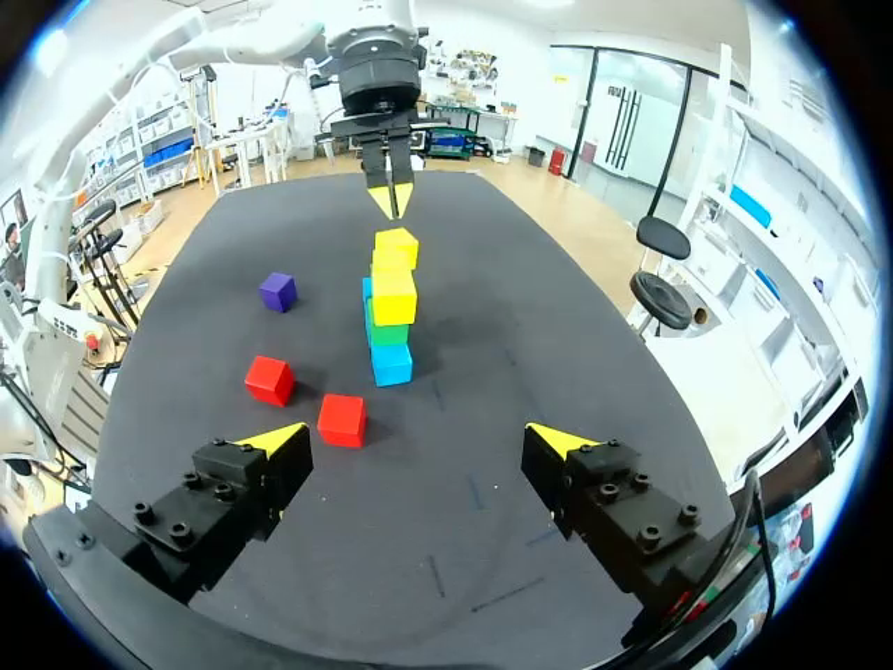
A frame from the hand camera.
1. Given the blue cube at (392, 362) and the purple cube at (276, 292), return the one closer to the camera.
I'd say the blue cube.
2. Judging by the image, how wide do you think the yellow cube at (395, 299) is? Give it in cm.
Maybe 3.0 cm.
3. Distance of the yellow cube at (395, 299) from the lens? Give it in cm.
Roughly 20.6 cm from the viewpoint.
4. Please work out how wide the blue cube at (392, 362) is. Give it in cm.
I'd say 3.2 cm.
